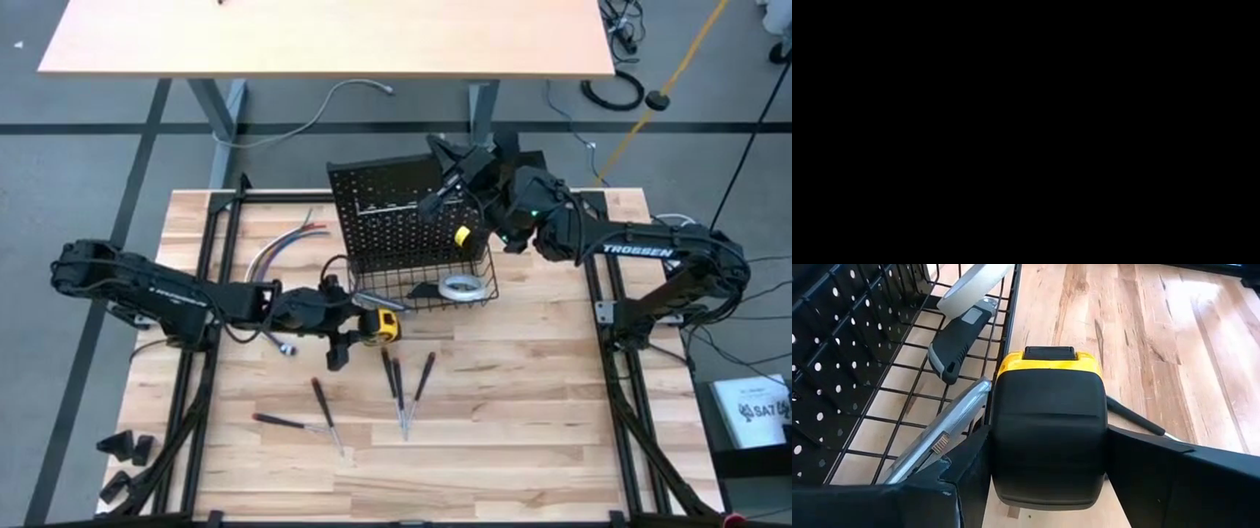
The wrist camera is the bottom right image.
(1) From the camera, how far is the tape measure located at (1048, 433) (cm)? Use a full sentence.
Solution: Measured from the camera, the tape measure located at (1048, 433) is 9.1 cm away.
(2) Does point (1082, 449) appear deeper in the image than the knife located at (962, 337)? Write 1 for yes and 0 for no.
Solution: 0
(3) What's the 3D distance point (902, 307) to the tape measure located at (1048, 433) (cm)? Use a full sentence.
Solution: The straight-line distance between point (902, 307) and the tape measure located at (1048, 433) is 25.6 cm.
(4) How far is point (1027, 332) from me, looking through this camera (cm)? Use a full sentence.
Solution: From the viewpoint of this photo, point (1027, 332) is 29.1 cm away.
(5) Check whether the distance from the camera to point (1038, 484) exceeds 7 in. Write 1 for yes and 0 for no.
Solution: 0
